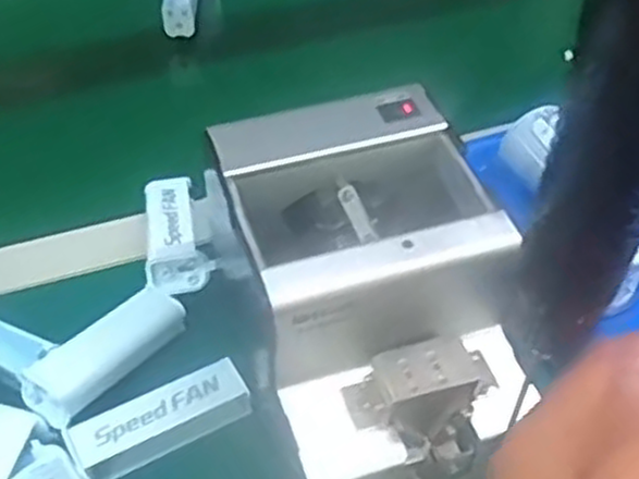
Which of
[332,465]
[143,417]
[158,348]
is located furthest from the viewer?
[158,348]

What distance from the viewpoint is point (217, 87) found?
74.6 cm

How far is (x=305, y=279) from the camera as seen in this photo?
1.175ft

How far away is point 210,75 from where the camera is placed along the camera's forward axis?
0.742 meters

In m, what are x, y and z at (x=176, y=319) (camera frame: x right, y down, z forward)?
(-0.088, 0.049, 0.495)

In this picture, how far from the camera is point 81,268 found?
557mm

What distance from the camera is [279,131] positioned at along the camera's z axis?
0.421 metres

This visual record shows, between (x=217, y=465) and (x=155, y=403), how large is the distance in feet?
0.283

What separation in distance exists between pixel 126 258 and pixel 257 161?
196mm

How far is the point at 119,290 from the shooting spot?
566mm

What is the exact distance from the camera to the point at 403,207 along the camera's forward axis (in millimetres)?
442

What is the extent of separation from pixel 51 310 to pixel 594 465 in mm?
391

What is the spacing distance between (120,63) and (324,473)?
0.917 meters

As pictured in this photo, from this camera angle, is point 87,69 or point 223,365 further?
point 87,69

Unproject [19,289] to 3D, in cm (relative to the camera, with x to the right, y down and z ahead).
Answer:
(-20.2, 3.3, 53.8)

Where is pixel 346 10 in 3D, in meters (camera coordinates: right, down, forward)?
(0.025, -0.214, 0.751)

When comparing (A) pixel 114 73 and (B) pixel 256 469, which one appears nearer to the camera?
(B) pixel 256 469

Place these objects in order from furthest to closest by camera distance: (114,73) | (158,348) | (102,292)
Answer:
(114,73) → (102,292) → (158,348)

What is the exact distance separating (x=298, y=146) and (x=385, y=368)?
0.121m

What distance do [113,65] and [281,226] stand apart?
0.801 m

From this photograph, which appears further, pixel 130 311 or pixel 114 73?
pixel 114 73

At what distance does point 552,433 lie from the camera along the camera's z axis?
0.285 metres

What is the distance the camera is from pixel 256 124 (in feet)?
1.391
